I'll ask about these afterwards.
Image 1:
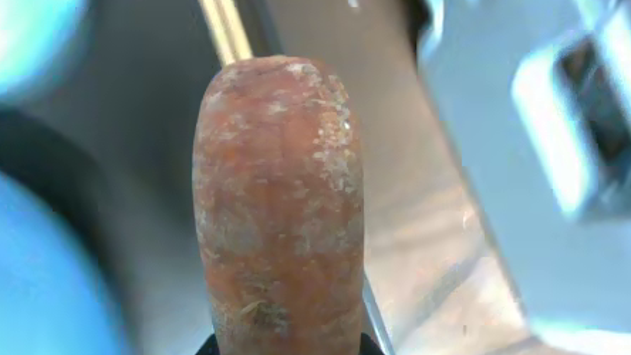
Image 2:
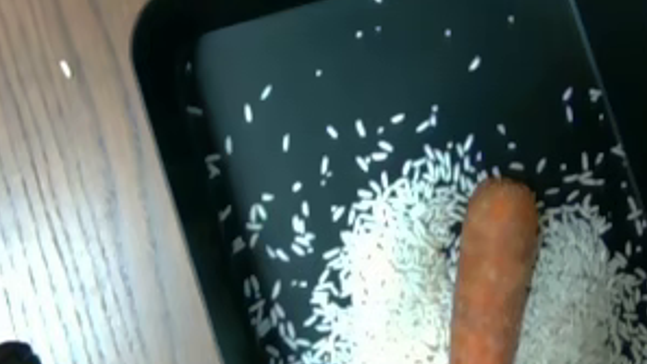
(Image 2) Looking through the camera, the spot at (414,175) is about 11.1 inches away.
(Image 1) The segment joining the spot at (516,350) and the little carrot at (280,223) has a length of 8.7 inches.
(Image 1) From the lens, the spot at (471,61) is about 8.2 inches away.
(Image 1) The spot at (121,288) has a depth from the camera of 7.9 inches.
